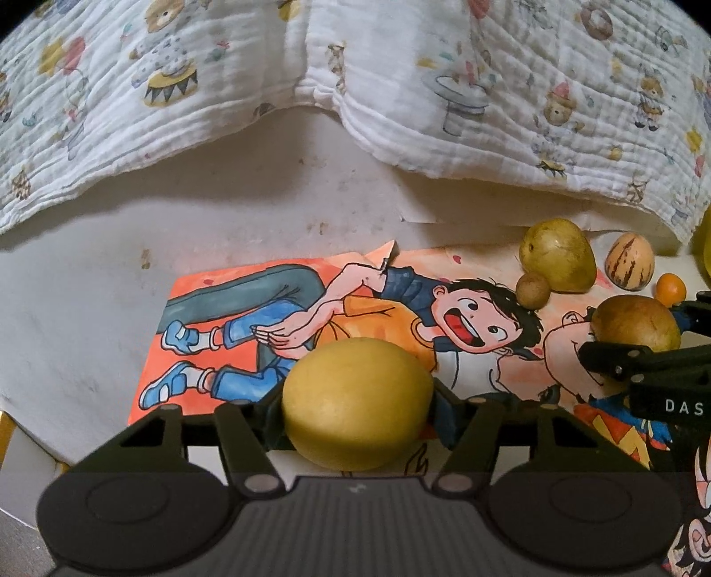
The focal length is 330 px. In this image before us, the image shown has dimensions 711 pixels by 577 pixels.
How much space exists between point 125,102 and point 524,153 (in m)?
0.242

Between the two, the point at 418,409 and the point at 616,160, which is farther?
the point at 616,160

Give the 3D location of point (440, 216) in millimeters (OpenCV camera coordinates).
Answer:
(55, -61, 211)

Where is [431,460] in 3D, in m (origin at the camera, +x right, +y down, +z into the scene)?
(0.033, 0.070, 0.134)

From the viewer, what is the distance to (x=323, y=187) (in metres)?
0.217

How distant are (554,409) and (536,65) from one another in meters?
0.193

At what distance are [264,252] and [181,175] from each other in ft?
0.287

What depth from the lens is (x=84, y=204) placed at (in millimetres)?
188

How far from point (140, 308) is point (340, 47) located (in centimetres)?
26.8

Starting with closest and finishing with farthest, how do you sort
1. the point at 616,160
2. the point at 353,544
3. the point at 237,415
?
the point at 353,544 → the point at 237,415 → the point at 616,160

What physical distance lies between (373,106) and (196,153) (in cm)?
13.2

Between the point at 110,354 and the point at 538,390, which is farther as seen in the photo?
the point at 110,354

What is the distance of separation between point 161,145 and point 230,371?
135 mm

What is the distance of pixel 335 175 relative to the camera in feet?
0.698

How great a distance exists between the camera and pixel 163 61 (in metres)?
0.116

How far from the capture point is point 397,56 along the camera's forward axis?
0.107 metres

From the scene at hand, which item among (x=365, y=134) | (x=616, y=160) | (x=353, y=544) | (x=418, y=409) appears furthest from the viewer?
(x=616, y=160)

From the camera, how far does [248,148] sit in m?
0.192

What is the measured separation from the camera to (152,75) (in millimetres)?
120

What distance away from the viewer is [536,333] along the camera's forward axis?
0.650ft

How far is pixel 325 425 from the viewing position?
105 mm

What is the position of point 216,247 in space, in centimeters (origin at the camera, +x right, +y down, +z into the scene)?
(-11.0, -4.5, 23.5)
